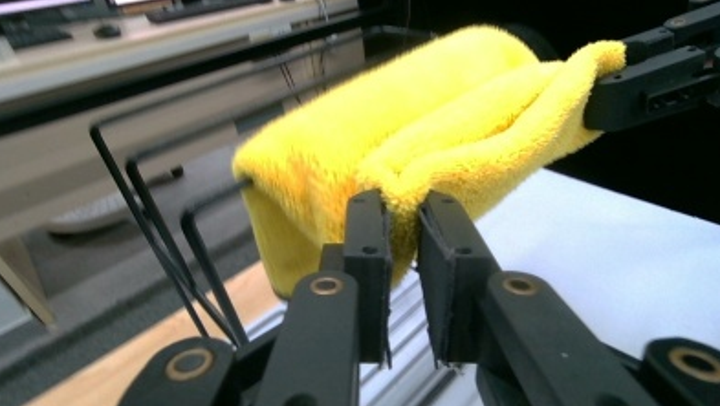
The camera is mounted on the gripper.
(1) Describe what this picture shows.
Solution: Black robotic grippers hold a fluffy yellow cloth by a black wire rack, with a desk in the background.
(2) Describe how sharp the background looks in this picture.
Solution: Somewhat blurry
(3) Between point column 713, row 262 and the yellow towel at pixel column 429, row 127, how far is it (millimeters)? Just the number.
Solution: 442
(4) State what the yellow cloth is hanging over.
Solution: The yellow cloth is draped over a black wire rack.
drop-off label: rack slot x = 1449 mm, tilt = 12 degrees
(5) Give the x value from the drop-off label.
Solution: 1449 mm
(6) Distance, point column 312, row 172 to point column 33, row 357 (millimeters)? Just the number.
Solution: 1458
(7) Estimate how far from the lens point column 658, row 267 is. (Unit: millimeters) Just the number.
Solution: 417
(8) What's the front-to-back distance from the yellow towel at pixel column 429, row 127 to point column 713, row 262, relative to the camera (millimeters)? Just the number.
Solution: 261
